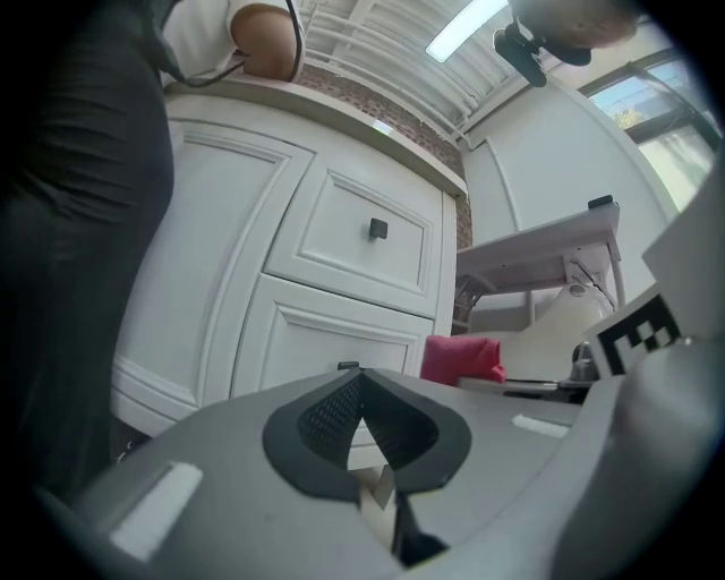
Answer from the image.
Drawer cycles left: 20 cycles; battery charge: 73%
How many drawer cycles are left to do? 20 cycles
delta depth the spot at (291, 193) vs the cloth near (462, 360)? (Unit: metres) No need to be exact. Use a full sentence. From the viewpoint, the spot at (291, 193) is farther than the cloth near (462, 360) by approximately 0.08 m.
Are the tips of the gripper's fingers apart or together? The gripper looks closed, with its fingertips together.
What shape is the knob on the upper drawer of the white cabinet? The knob is roughly square.
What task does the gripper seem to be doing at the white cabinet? It seems to be reaching for the handle of the lower drawer, perhaps to open or close it.
